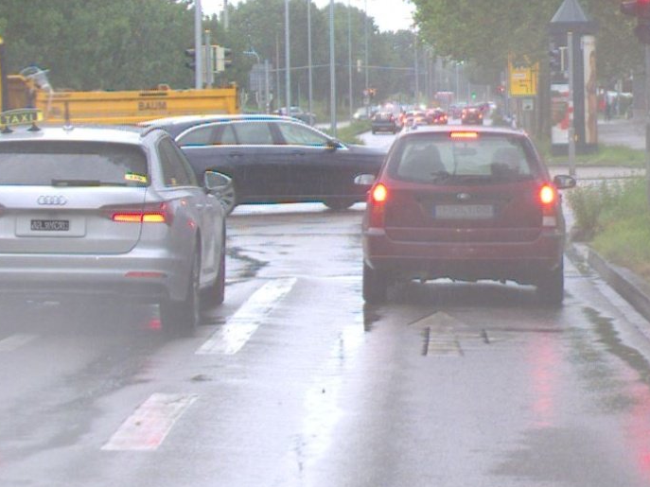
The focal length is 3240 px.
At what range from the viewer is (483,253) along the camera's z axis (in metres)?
26.1

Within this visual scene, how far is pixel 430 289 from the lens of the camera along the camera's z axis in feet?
88.9

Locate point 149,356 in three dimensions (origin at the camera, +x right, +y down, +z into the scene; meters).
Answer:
(-1.22, 0.78, 22.56)

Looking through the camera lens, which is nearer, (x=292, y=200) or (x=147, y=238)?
(x=147, y=238)

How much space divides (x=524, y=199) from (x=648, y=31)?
1.93 metres

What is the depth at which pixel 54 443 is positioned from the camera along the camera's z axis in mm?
22481

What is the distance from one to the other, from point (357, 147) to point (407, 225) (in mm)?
907

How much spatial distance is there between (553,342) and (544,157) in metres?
1.55

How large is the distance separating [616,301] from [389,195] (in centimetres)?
209

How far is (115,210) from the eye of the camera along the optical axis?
2248cm

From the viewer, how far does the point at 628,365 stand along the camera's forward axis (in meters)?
26.9

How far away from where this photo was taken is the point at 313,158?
88.3 ft

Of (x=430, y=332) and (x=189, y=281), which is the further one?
(x=430, y=332)

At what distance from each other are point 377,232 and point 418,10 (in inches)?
73.1

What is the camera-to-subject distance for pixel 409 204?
26333 mm

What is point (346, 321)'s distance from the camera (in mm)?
27084

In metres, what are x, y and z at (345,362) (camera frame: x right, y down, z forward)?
(0.18, 0.98, 27.11)

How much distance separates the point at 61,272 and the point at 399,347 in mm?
5190

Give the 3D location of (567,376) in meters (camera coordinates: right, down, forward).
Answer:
(1.99, 1.09, 26.67)

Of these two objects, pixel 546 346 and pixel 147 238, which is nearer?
pixel 147 238

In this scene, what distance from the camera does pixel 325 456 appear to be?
88.7 feet
